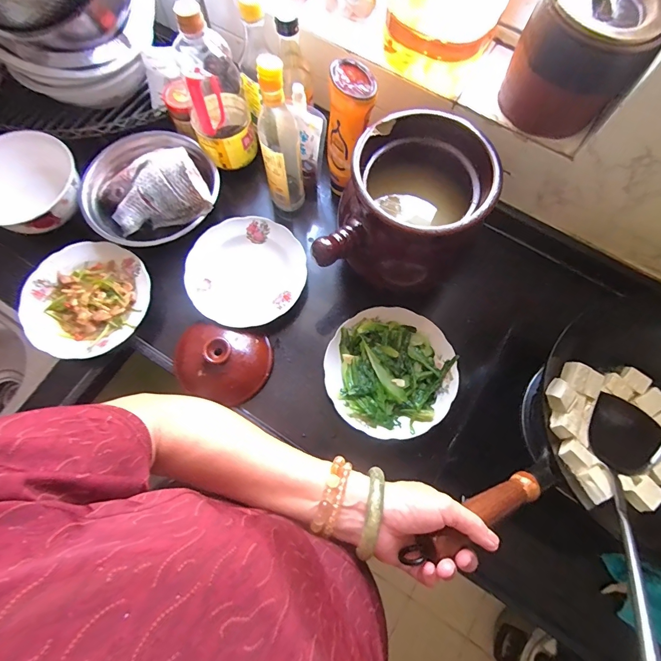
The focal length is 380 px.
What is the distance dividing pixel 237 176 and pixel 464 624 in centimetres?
152.6

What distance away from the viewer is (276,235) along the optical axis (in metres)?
0.655

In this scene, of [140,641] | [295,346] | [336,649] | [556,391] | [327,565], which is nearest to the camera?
[140,641]

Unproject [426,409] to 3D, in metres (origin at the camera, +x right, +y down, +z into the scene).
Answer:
(0.143, 0.118, 0.565)

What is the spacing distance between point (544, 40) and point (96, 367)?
80.7 cm

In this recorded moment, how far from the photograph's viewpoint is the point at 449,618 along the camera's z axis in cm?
127.9

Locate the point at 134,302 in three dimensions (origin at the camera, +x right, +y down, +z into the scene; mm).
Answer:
(-326, -46, 628)

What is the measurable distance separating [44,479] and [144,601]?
86 millimetres

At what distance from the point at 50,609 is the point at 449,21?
847 mm

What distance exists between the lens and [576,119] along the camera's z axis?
0.541 metres

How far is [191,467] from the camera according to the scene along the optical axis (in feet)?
1.121

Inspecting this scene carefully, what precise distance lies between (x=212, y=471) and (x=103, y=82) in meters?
0.674

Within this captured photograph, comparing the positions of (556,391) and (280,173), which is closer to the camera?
(556,391)

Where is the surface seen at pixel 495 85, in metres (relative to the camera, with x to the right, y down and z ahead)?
(0.251, -0.374, 0.575)

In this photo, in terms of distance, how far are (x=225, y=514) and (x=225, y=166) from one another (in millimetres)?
646

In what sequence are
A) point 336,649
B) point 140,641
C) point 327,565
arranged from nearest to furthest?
point 140,641 < point 336,649 < point 327,565

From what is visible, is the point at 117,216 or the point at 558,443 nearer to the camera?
the point at 558,443

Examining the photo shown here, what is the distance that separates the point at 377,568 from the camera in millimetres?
1349

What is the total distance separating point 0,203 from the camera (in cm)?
71.0

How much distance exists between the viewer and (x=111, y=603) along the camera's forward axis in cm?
15.4

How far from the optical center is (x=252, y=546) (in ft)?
0.661

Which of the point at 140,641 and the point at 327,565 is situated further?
the point at 327,565

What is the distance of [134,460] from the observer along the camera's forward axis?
0.286 meters
